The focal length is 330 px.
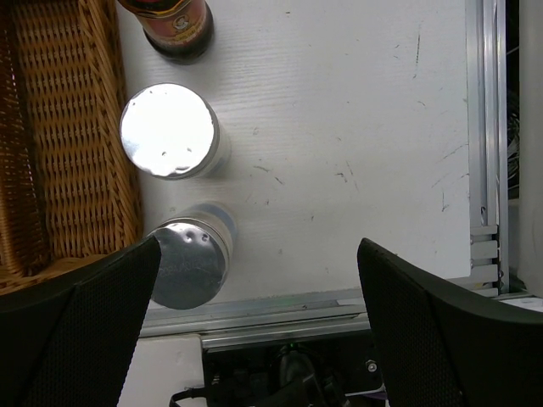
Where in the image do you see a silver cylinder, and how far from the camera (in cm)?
[188,267], 20.4 cm

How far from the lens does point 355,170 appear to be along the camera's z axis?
358 mm

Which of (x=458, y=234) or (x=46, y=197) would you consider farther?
(x=458, y=234)

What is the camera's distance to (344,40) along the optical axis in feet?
1.126

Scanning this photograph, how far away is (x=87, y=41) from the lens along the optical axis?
270mm

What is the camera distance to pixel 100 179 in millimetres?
334

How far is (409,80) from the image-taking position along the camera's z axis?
1.156ft

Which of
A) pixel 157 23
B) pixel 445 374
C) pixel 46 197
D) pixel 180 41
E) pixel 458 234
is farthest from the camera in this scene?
pixel 458 234

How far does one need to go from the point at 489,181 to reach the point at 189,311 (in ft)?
1.239

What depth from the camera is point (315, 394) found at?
24.8 cm

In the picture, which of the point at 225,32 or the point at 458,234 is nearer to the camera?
the point at 225,32

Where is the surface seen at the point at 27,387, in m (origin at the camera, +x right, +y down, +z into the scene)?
(-0.053, 0.039, 0.072)

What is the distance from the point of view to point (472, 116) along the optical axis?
14.45 inches

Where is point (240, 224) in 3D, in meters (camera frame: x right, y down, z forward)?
(-0.033, 0.017, 0.355)

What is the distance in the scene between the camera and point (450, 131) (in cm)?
36.1

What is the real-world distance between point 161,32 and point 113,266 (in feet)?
0.742

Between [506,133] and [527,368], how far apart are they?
424mm

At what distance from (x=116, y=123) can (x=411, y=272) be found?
26.3 cm

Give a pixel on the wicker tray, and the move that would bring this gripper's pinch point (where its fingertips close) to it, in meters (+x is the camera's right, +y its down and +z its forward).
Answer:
[72, 127], offset (-0.191, -0.097, 0.177)
